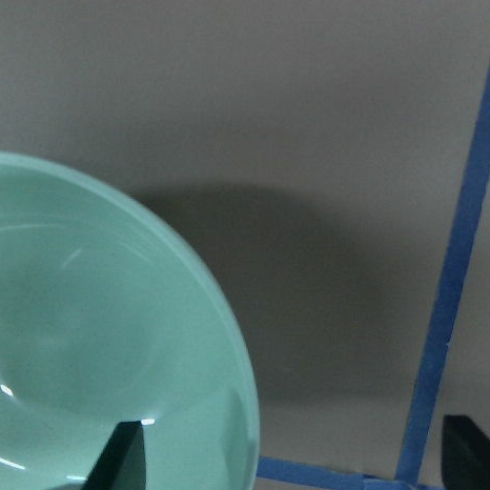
the green bowl seen at 69,337 L-R distance from jaws	Left: 8.5 cm
Up/down (gripper camera) from the tool axis to the green bowl seen at 69,337	Up
end effector to the green bowl seen at 69,337 axial	3.5 cm
